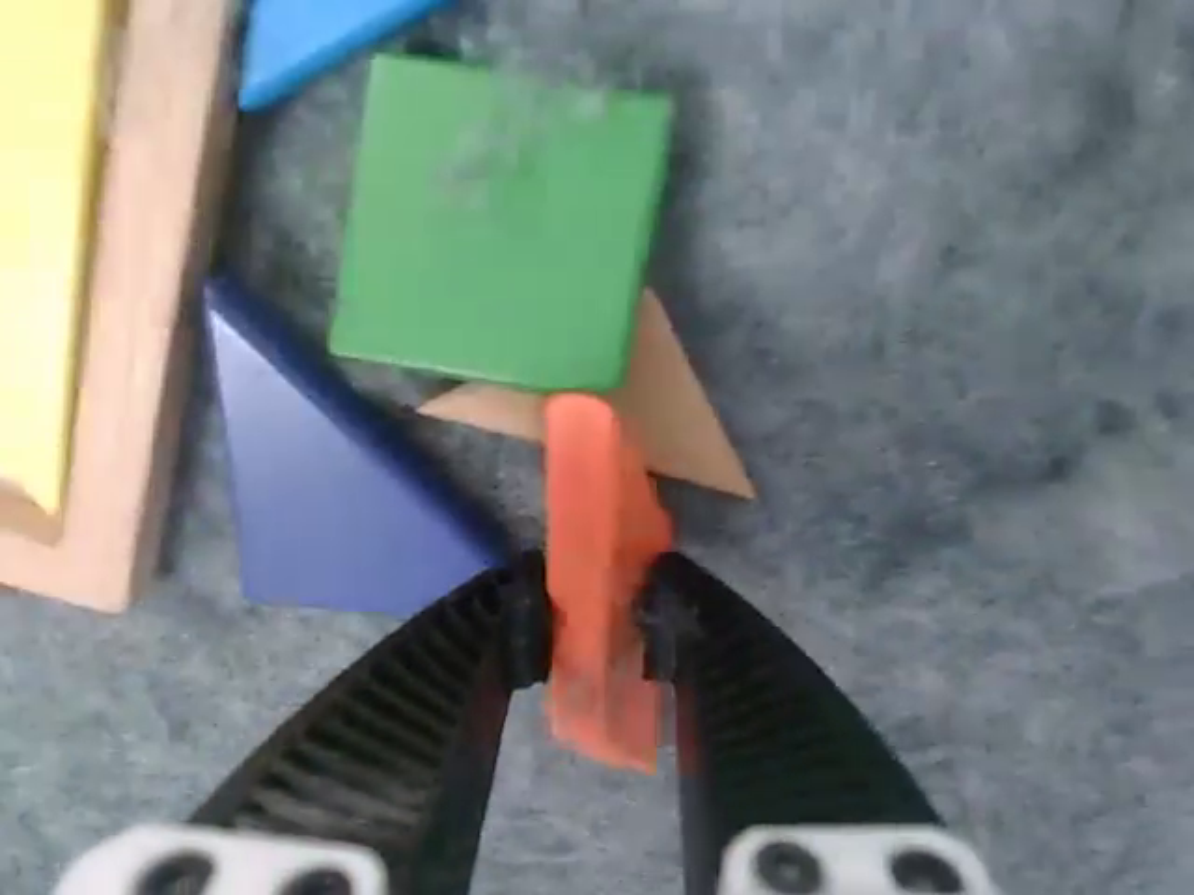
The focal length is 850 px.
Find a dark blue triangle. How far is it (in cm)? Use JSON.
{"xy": [327, 485], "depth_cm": 11.3}
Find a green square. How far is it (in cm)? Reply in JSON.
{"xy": [500, 224], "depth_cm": 9.9}
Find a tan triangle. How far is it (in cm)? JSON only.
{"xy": [689, 446], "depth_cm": 11.5}
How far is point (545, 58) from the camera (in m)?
0.100
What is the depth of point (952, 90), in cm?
10.2
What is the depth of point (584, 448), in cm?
10.4
